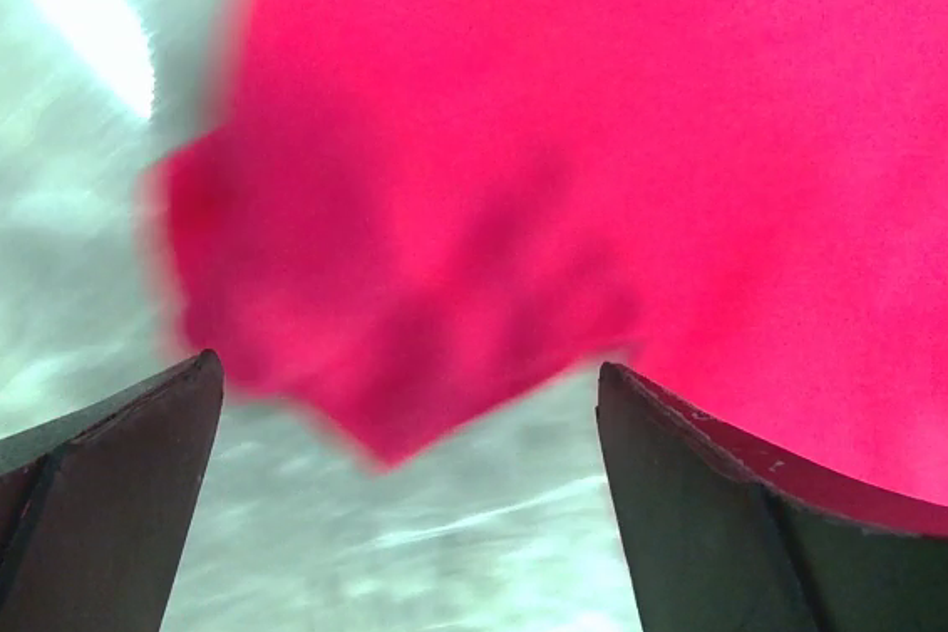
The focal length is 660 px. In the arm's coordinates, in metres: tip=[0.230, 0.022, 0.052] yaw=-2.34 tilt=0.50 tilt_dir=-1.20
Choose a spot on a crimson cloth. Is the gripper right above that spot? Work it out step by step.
Crimson cloth: pixel (533, 133)
Going straight down, the gripper lands at: (380, 294)
Offset right in the picture ≈ 0.042 m
Offset up in the picture ≈ 0.045 m
Picture right, in the arm's axes = (cos(yaw), sin(yaw)) = (cos(-2.34), sin(-2.34)) = (-0.696, -0.718)
Picture up, in the arm's axes = (-sin(yaw), cos(yaw)) = (0.718, -0.696)
Move = offset right × picture right + offset up × picture up = 0.042 × (-0.696, -0.718) + 0.045 × (0.718, -0.696) = (0.003, -0.061) m
Goal = tip + move = (0.230, 0.022) + (0.003, -0.061) = (0.233, -0.039) m
Length of the move = √(0.003² + (-0.061)²) = 0.061 m
Lined up (within 0.02 m)? 0.061 ≥ 0.02, so no
